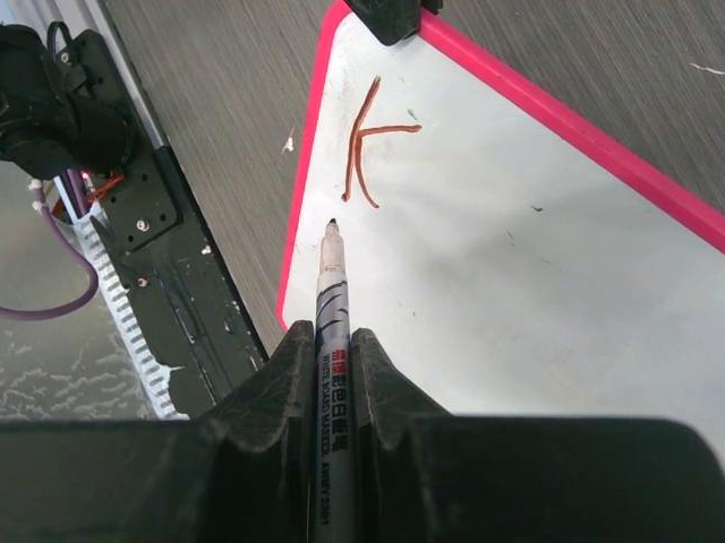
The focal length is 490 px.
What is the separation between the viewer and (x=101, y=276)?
458mm

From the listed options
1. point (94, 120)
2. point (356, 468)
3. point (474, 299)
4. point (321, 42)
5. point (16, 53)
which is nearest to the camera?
point (356, 468)

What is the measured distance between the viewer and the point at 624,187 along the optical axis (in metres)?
0.136

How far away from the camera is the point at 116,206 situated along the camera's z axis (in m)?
0.440

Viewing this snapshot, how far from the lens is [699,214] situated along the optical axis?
129mm

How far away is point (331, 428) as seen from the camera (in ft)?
0.352

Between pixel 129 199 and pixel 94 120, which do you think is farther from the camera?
pixel 129 199

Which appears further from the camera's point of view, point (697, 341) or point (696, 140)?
point (696, 140)

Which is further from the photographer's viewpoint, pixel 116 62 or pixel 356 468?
pixel 116 62

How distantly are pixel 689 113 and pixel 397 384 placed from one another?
0.328 metres

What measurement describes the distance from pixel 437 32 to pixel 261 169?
28.2cm

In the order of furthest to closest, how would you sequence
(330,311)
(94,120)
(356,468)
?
(94,120) > (330,311) > (356,468)

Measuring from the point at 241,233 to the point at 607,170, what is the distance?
327 millimetres

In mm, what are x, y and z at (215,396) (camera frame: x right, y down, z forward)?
(-131, 112, 431)

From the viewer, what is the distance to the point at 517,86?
14.1 cm

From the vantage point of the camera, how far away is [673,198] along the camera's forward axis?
13.0 centimetres

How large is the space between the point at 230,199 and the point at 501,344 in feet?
0.940

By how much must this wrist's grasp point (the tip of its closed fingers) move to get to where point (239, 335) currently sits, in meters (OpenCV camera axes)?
(-0.099, 0.036, 0.274)

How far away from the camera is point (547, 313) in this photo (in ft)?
0.589

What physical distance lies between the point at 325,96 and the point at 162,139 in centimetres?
29.7

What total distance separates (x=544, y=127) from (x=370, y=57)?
64 millimetres

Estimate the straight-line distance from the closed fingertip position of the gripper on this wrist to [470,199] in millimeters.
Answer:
67

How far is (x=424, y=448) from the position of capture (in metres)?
0.037

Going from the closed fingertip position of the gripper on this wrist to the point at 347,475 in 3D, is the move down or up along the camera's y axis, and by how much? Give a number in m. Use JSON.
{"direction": "down", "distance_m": 0.021}

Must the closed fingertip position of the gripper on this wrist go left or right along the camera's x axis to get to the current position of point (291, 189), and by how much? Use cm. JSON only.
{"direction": "left", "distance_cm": 5.0}

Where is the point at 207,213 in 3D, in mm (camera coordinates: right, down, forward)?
(-135, -51, 424)

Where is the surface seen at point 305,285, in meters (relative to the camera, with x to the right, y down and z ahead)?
(-0.033, 0.008, 0.284)
